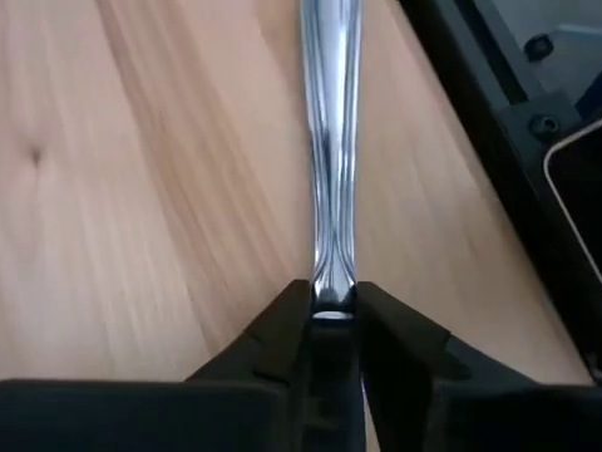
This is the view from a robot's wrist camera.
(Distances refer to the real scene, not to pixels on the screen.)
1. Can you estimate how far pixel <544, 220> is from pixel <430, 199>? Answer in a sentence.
The Euclidean distance from pixel <430, 199> to pixel <544, 220> measures 1.3 inches.
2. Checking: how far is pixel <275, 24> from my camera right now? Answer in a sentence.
From the viewpoint of this photo, pixel <275, 24> is 4.1 inches away.
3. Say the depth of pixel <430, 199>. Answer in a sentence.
The range from the camera to pixel <430, 199> is 3.9 inches.
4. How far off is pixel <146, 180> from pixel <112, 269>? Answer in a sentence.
The estimated distance from pixel <146, 180> to pixel <112, 269> is 0.8 inches.
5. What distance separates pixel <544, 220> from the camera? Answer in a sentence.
The range from the camera to pixel <544, 220> is 4.2 inches.
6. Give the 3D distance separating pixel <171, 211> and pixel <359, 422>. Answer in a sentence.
Taking depth into account, pixel <171, 211> and pixel <359, 422> are 2.4 inches apart.
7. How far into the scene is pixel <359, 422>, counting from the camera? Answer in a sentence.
From the viewpoint of this photo, pixel <359, 422> is 3.3 inches away.
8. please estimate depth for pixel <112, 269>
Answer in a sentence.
The depth of pixel <112, 269> is 3.4 inches.
